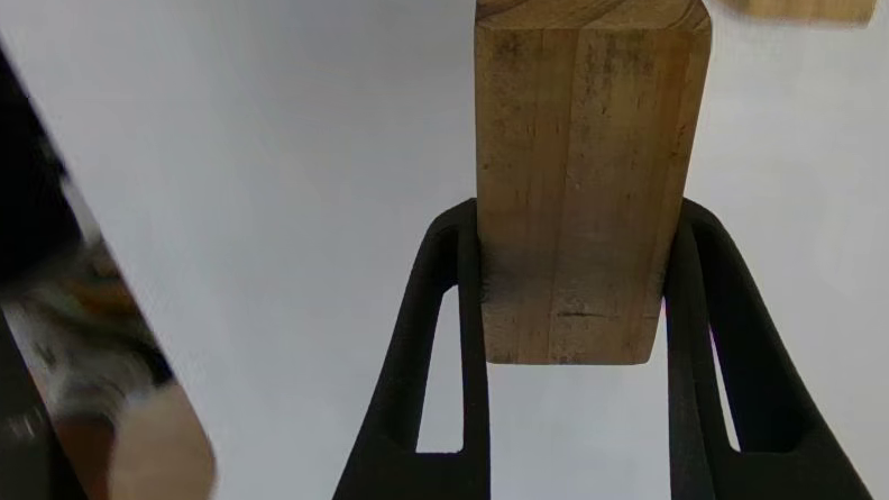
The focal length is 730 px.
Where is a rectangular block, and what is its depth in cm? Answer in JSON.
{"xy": [592, 52], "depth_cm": 9.9}
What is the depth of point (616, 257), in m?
0.120
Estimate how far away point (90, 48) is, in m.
0.194
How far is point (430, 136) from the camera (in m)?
0.215
